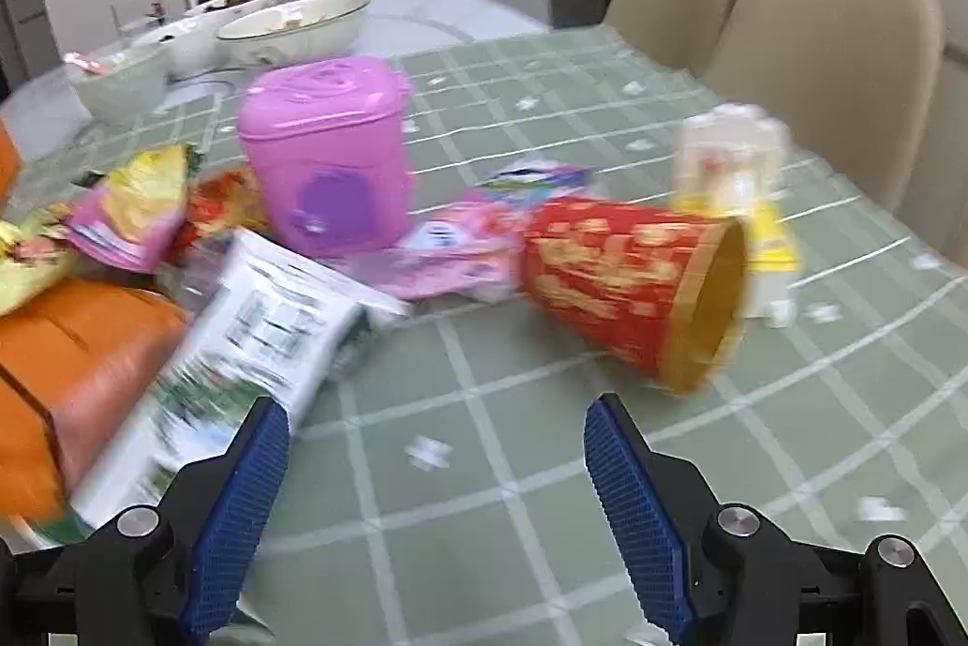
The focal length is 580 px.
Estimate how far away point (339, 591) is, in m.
0.166
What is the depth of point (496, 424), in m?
0.216
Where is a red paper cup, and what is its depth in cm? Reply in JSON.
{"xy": [649, 285], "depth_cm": 18.7}
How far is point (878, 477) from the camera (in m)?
0.162
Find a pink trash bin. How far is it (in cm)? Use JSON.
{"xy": [321, 128], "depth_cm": 25.5}
